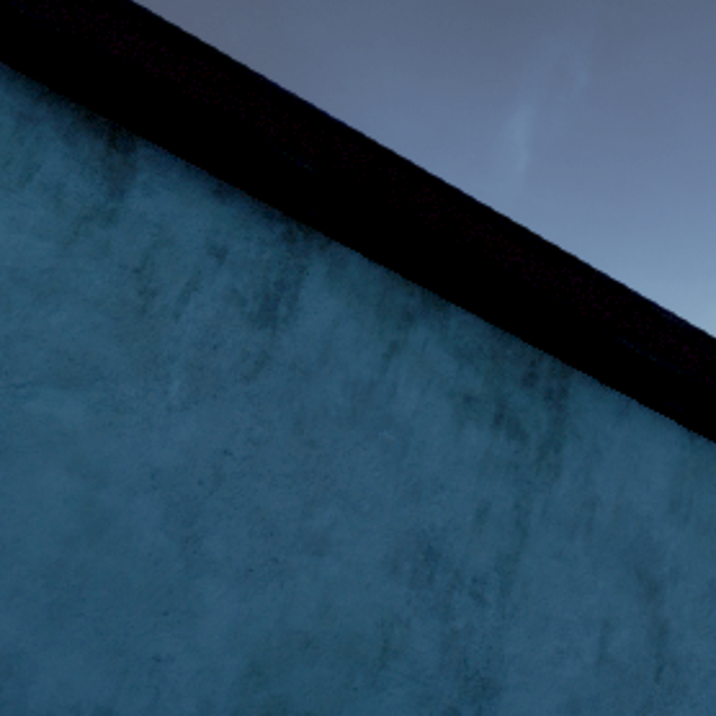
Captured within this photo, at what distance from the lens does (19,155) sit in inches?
73.4

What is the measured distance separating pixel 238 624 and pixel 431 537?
513 mm

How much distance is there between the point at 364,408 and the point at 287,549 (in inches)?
15.7

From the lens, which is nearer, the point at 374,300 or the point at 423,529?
the point at 423,529

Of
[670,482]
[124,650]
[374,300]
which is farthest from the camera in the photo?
[670,482]

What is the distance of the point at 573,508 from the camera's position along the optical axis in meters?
2.13

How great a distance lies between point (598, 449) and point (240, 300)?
41.0 inches

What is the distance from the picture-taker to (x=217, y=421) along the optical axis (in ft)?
6.03

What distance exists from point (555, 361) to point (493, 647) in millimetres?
792

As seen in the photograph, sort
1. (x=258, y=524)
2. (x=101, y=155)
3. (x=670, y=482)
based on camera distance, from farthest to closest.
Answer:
(x=670, y=482)
(x=101, y=155)
(x=258, y=524)

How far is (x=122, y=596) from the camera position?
164 centimetres

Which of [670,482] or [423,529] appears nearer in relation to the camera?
[423,529]

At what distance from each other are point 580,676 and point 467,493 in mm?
536

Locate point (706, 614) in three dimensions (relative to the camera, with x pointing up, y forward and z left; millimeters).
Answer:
(-707, 2192, -954)

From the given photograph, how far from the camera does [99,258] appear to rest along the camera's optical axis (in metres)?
1.86

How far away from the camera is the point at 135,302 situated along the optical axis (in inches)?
73.1

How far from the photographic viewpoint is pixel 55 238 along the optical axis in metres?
1.83

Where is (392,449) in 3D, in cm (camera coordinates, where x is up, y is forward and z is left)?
(-23, 199, -8)

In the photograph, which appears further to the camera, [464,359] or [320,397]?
[464,359]

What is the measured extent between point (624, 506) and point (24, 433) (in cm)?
152

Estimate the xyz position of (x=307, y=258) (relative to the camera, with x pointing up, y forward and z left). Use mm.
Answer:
(234, 2063, 124)

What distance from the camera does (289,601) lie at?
1.77 m

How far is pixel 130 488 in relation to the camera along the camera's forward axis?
1717mm
